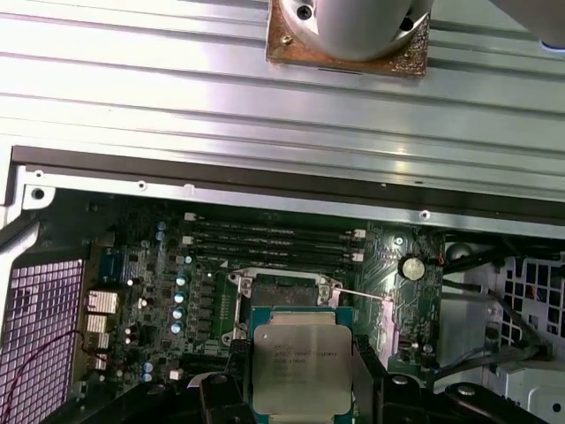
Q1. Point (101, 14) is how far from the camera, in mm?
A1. Maybe 345 millimetres.

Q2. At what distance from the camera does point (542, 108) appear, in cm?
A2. Looks like 35.2 centimetres.

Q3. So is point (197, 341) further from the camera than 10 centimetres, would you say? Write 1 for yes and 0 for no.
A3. 1

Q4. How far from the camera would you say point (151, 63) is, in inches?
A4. 13.5 inches.

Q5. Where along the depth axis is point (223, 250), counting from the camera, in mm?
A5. Point (223, 250) sits about 314 millimetres away.

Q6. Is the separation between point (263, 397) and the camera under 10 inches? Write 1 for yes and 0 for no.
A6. 1

